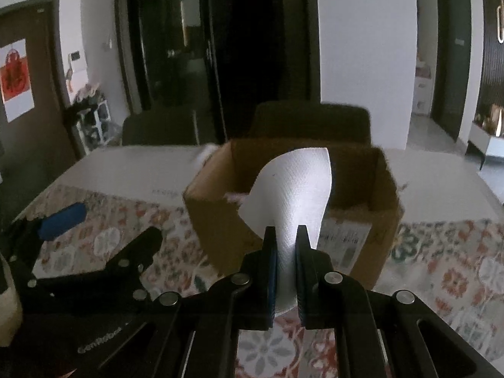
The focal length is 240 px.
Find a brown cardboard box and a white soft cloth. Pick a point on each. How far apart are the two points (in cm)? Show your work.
Brown cardboard box: pixel (364, 189), depth: about 34.9 cm
White soft cloth: pixel (288, 196), depth: about 12.8 cm
Difference in the image plane: about 12.3 cm
Depth difference = 34.9 - 12.8 = 22.1 cm
Total distance = sqrt(difference in the image plane^2 + depth difference^2) = sqrt(12.3^2 + 22.1^2) = 25.3 cm
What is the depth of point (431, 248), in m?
0.32
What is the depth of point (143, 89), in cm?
163.3
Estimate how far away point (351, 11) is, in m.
1.07
